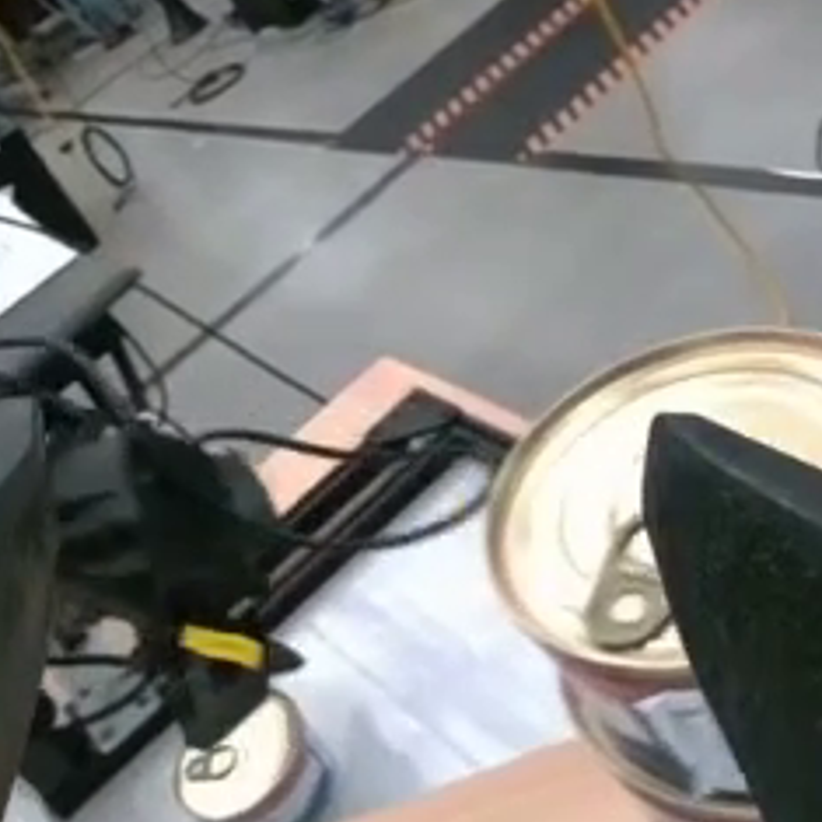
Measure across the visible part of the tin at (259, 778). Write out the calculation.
True size ≈ 7.6 cm
Opposite edges: (198, 818), (313, 745)
Size in the image = √((313 - 198)² + (818 - 745)²) = 136 px
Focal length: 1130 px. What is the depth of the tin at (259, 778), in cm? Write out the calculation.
Depth = focal length × true size / size in the image = 1130 × 7.6 / 136 = 63.1 cm
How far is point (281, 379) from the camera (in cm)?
281.0
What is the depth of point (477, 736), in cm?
62.7
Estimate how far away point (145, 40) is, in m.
5.67
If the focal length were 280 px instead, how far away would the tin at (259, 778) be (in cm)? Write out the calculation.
Depth = focal length × true size / size in the image = 280 × 7.6 / 136 = 15.6 cm
